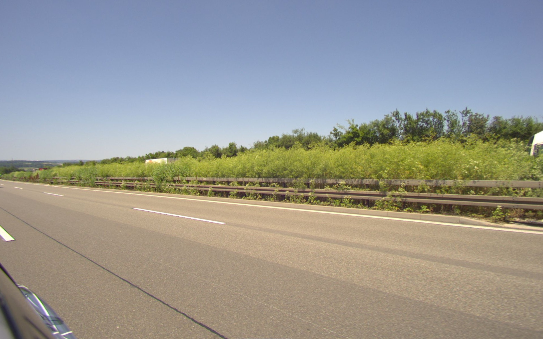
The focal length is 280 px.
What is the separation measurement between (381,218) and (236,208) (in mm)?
5890

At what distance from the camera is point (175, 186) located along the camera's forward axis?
1876 cm

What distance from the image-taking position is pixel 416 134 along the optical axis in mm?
32913

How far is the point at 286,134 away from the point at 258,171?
108ft

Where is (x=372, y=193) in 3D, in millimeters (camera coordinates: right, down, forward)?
(3752, 856, 10075)

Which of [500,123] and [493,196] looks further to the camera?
[500,123]

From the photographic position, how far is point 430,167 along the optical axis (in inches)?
377

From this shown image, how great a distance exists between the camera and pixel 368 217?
925cm

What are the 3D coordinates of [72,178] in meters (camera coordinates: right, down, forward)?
(-24.60, 1.28, 35.65)

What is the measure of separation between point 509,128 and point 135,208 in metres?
34.2

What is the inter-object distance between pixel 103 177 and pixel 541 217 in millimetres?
30873

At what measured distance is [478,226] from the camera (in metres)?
7.48

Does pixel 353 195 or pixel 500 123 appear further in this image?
pixel 500 123

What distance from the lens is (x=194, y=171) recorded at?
1814 cm

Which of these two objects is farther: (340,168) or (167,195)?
(167,195)

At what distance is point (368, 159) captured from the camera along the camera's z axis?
1040 centimetres

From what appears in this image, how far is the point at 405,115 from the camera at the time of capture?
33.2m

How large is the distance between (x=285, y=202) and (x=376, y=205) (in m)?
4.21

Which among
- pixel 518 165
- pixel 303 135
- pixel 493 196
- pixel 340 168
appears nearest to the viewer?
pixel 493 196

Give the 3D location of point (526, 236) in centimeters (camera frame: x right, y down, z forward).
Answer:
(580, 147, 630)

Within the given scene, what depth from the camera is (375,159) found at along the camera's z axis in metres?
10.7

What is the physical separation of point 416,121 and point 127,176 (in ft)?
103

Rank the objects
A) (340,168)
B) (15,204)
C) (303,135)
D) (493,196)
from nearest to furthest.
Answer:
1. (493,196)
2. (340,168)
3. (15,204)
4. (303,135)
